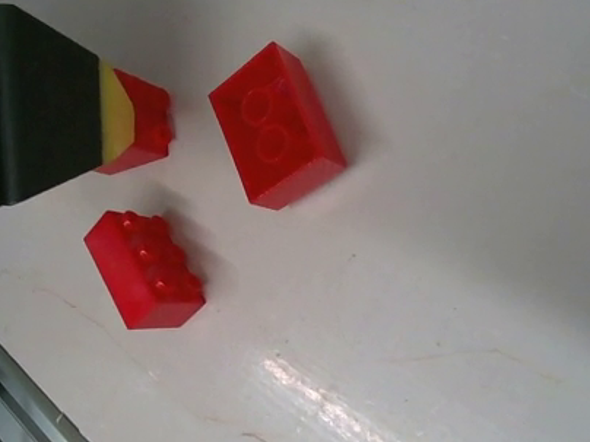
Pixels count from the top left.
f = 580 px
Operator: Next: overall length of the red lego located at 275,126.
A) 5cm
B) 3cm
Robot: A
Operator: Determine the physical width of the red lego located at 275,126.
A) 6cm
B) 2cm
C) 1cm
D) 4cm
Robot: D
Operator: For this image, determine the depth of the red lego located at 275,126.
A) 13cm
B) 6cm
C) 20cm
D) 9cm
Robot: C
